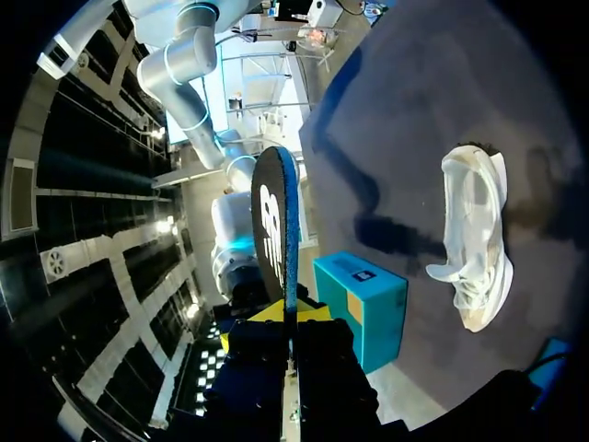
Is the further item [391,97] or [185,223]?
[185,223]

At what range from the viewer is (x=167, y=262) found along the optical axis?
19.423 ft

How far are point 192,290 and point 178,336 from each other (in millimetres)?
2241

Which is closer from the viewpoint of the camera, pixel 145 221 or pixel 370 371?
pixel 370 371

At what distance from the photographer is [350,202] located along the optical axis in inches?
25.47

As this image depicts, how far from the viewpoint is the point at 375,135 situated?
432 millimetres

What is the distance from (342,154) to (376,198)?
220mm

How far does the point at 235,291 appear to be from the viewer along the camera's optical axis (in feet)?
0.791

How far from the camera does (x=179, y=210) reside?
6.684 m

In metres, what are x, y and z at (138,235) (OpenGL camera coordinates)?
(-4.670, -0.287, -4.541)

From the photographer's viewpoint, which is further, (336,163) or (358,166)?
(336,163)

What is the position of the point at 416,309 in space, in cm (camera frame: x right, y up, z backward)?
(31.0, -21.0, -38.2)

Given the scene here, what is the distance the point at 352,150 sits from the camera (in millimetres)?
552

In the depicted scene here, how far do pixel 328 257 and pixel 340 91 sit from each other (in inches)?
23.42

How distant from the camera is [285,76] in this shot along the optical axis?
2.484 m

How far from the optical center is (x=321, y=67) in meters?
1.812

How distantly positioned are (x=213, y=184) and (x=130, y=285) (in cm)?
460.6

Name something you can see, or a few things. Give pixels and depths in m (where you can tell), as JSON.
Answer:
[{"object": "shoe", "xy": [474, 231]}, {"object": "teal box", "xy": [363, 304], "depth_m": 0.388}, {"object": "insole", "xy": [274, 231]}, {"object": "table", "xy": [414, 110], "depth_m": 0.283}]
